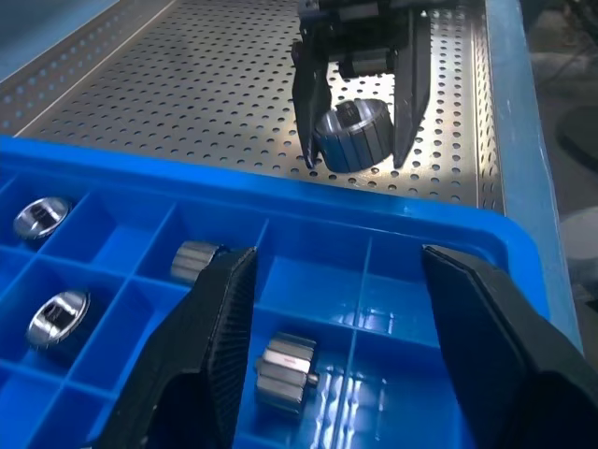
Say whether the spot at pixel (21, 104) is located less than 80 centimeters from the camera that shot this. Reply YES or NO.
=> YES.
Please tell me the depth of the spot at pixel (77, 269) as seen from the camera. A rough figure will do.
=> 19 centimeters.
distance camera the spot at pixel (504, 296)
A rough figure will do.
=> 7 centimeters.
